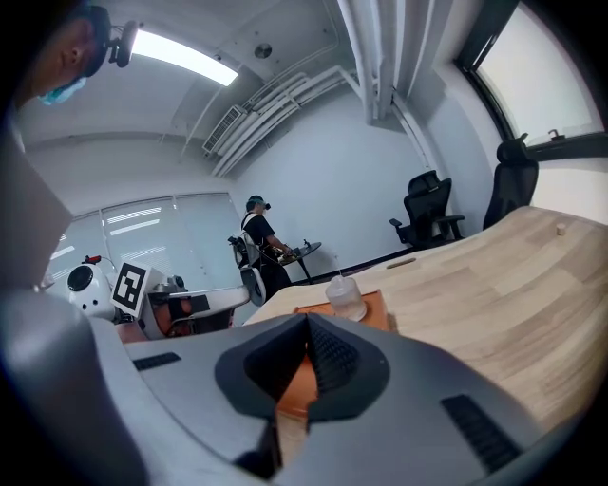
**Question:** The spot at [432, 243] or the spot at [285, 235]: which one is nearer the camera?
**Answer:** the spot at [432, 243]

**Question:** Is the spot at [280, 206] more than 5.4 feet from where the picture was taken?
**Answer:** yep

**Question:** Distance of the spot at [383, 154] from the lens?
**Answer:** about 5.4 feet

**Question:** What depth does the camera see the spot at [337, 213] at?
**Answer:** about 7.0 feet

